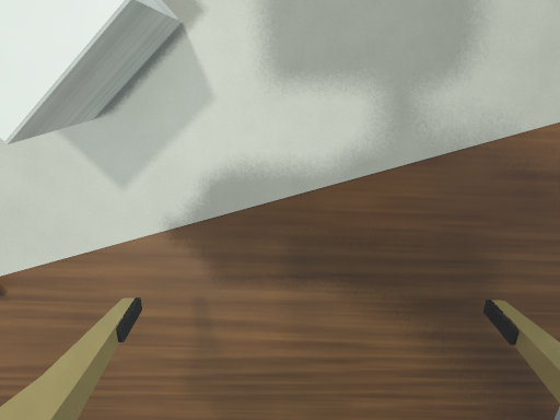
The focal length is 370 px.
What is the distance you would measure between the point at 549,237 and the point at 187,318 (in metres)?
0.16

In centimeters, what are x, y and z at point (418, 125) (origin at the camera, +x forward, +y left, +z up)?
(14.0, -5.2, 3.2)

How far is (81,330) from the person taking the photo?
0.17m

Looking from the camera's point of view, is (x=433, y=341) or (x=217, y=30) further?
(x=433, y=341)

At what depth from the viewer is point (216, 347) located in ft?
0.59

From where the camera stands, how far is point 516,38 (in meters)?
0.13

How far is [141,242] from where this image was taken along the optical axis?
0.16 meters

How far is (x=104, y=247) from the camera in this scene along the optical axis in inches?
6.26

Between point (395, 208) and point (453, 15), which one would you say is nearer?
point (453, 15)

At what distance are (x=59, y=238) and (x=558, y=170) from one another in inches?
8.10

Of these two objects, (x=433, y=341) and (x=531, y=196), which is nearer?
(x=531, y=196)

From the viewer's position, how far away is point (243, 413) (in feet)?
0.64

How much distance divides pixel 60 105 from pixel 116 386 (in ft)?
0.48

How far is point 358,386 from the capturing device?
0.619 feet

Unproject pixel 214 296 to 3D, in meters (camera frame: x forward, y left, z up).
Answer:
(0.169, 0.029, -0.039)

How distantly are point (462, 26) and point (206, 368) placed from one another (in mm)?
181

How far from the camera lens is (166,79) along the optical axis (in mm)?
134

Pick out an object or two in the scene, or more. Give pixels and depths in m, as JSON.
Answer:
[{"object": "cube", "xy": [71, 58], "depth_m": 0.086}]
